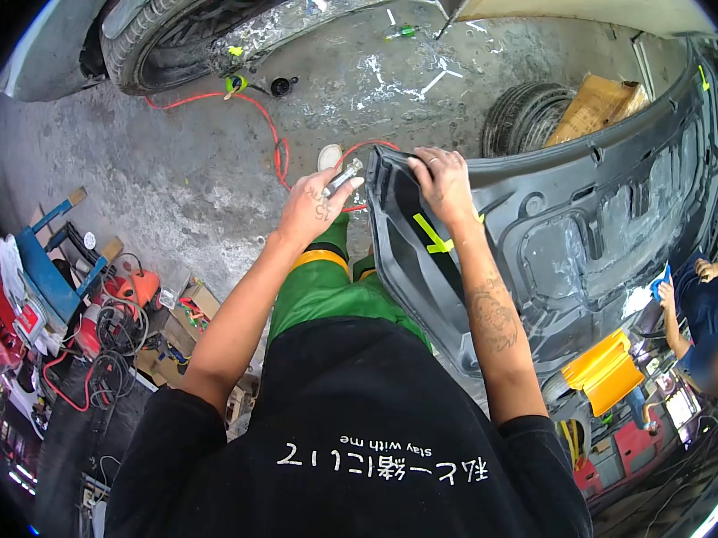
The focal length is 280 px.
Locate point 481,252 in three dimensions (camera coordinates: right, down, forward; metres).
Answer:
(0.177, -0.025, 0.371)

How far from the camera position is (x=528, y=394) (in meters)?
0.262

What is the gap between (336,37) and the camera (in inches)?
32.93

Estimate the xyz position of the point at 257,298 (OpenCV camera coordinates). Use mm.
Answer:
(-137, 39, 352)

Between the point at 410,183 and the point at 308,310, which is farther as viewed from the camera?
the point at 308,310

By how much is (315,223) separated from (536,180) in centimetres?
43.5

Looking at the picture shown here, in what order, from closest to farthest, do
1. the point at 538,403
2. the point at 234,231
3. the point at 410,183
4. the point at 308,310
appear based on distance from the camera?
the point at 538,403 → the point at 410,183 → the point at 308,310 → the point at 234,231

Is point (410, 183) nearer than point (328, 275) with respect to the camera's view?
Yes

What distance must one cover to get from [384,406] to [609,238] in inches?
33.06

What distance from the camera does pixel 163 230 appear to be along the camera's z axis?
1341 mm

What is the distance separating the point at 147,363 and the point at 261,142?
1995mm

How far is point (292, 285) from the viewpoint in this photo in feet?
1.819

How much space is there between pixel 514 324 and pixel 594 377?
1.482m

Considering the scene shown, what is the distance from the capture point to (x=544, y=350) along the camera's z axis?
0.757 metres

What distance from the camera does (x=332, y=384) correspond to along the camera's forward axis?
26.7 cm

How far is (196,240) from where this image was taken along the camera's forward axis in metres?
1.393

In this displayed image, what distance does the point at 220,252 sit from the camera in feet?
4.691

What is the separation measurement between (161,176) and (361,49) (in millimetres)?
1179

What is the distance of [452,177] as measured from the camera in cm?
38.9

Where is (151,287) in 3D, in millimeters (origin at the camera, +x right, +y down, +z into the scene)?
(-1385, 110, 1443)

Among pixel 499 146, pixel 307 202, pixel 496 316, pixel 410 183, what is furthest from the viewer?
pixel 499 146

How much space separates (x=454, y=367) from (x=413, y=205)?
19.31 inches

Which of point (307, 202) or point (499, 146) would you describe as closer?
point (307, 202)
